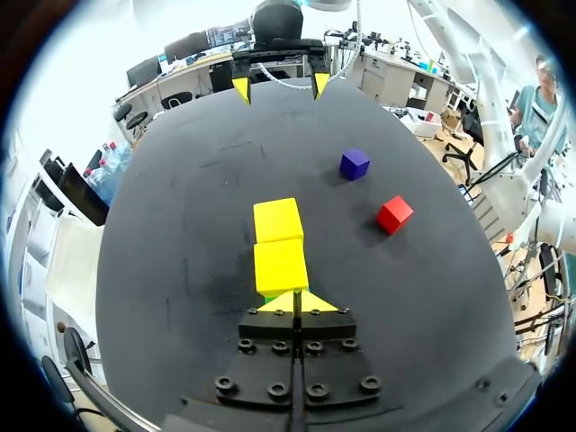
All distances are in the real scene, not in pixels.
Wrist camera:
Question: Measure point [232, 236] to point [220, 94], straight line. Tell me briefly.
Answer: ~20.4 inches

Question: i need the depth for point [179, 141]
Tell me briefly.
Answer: 13.4 inches or so.

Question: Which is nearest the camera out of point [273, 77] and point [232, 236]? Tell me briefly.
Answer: Point [232, 236], I think.

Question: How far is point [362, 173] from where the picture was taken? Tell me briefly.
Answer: It's roughly 10.2 inches from the lens.

